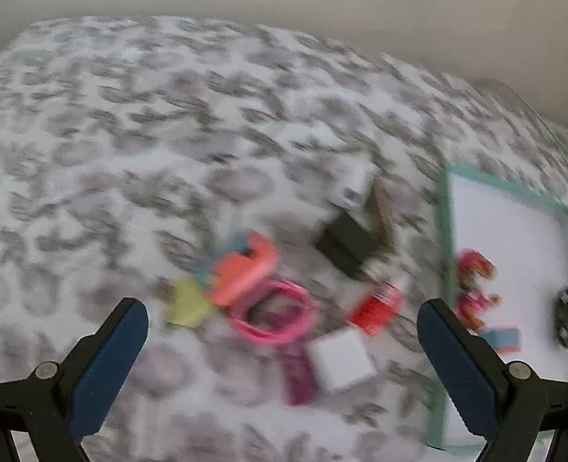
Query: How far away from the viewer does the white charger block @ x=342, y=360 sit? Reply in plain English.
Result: Seen from the camera, the white charger block @ x=342, y=360 lies at a depth of 23.3 cm.
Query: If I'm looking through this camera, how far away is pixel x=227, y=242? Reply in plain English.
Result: The z-distance from the camera to pixel x=227, y=242 is 29.7 cm.
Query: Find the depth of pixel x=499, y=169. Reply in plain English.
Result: The range from the camera to pixel x=499, y=169 is 37.4 cm.
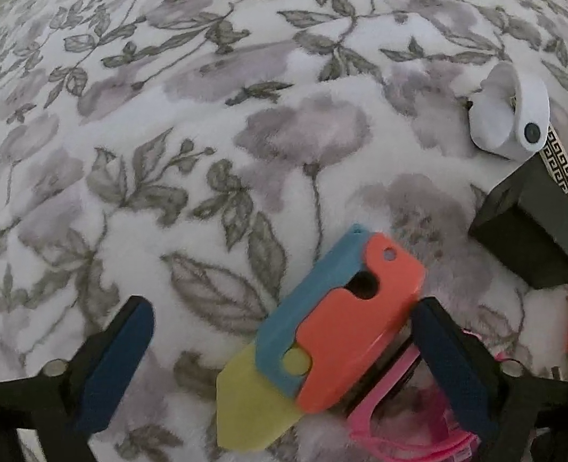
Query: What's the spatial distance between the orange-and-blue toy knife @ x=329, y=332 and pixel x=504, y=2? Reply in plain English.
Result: Pixel x=504, y=2 lies at a distance from the orange-and-blue toy knife @ x=329, y=332 of about 31.8 cm.
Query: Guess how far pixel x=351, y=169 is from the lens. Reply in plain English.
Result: The estimated depth of pixel x=351, y=169 from the camera is 15.4 cm.
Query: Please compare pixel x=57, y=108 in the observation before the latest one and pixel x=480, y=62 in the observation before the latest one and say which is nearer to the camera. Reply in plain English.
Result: Comparing pixel x=57, y=108 in the observation before the latest one with pixel x=480, y=62 in the observation before the latest one, the nearer to the camera is pixel x=57, y=108 in the observation before the latest one.
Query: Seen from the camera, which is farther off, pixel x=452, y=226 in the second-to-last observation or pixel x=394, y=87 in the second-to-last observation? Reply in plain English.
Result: When pixel x=452, y=226 in the second-to-last observation and pixel x=394, y=87 in the second-to-last observation are compared by camera distance, the farther is pixel x=394, y=87 in the second-to-last observation.
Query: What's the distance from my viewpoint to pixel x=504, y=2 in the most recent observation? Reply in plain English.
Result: From the look of it, pixel x=504, y=2 in the most recent observation is 19.3 cm from the camera.
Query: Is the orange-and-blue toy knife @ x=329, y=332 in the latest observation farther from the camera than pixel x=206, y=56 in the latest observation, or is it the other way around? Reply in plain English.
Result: As for the orange-and-blue toy knife @ x=329, y=332 in the latest observation and pixel x=206, y=56 in the latest observation, the farther away is pixel x=206, y=56 in the latest observation.
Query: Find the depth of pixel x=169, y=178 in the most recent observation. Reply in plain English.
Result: Pixel x=169, y=178 in the most recent observation sits 15.9 cm from the camera.
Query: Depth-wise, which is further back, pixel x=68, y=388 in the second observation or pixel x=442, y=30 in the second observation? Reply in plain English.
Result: Of pixel x=68, y=388 in the second observation and pixel x=442, y=30 in the second observation, the one sitting further away is pixel x=442, y=30 in the second observation.
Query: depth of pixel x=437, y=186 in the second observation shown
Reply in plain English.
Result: Pixel x=437, y=186 in the second observation shown appears at a camera distance of 14.7 cm.
